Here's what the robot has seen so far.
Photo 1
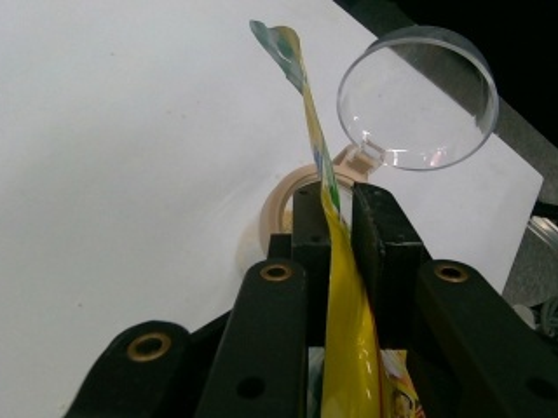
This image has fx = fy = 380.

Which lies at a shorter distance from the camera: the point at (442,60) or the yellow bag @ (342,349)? Looking at the point at (442,60) and the yellow bag @ (342,349), the camera sits closer to the yellow bag @ (342,349).
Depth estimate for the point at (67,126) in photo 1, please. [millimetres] The point at (67,126) in photo 1 has a depth from the camera of 286 millimetres.
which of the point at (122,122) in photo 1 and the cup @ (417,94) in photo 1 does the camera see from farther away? Between the point at (122,122) in photo 1 and the cup @ (417,94) in photo 1, the object deeper in the scene is the point at (122,122) in photo 1.
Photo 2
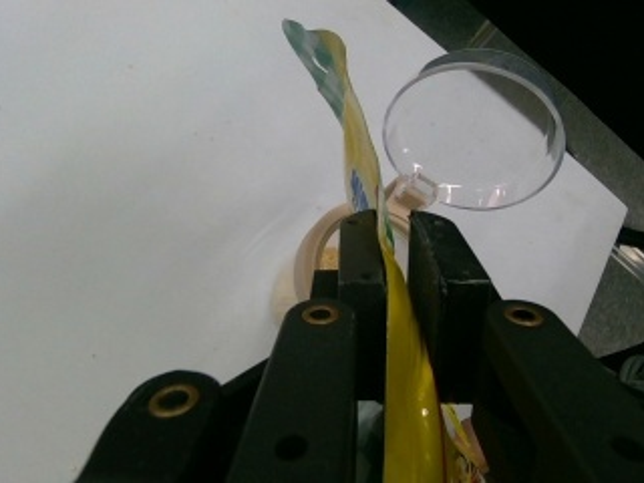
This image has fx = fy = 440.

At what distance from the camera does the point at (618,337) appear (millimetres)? Seen from the camera, the point at (618,337) lies at a depth of 1285 millimetres.
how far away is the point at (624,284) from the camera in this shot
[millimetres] In this image, the depth of the point at (624,284) is roughly 1344 millimetres.
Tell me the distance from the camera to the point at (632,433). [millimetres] The camera sees the point at (632,433) at a depth of 49 millimetres.
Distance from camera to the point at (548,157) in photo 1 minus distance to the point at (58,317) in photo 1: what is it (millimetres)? The difference in camera distance, the point at (548,157) in photo 1 minus the point at (58,317) in photo 1, is 1165 millimetres.
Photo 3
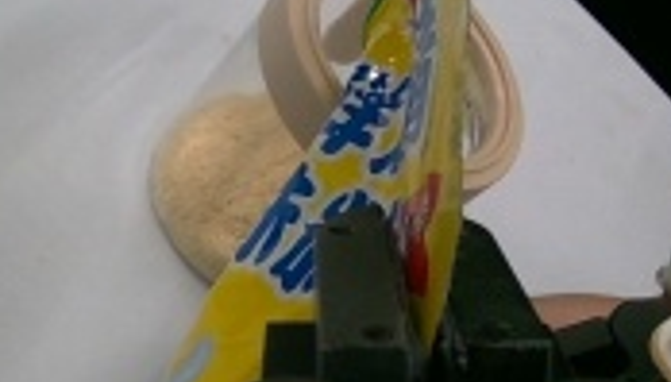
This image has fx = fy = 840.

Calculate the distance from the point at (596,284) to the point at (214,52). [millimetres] The distance separating the point at (596,284) and the point at (214,52) is roughly 204 millimetres.
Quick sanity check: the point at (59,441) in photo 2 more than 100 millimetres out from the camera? Yes.
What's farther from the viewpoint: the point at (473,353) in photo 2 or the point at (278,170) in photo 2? Of the point at (473,353) in photo 2 and the point at (278,170) in photo 2, the one farther from the camera is the point at (278,170) in photo 2.
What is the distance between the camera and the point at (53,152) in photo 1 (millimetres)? Along the camera's viewing axis, the point at (53,152) in photo 1 is 278 millimetres out.
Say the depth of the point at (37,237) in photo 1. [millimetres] The camera is separated from the point at (37,237) in photo 1 by 257 millimetres.
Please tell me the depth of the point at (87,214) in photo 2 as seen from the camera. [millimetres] The camera's distance to the point at (87,214) in photo 2 comes out to 281 millimetres.
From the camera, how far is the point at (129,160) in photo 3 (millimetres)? The camera's distance to the point at (129,160) in photo 3 comes out to 276 millimetres.
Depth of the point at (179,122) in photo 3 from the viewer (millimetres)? The z-distance from the camera to the point at (179,122) in photo 3 is 289 millimetres.
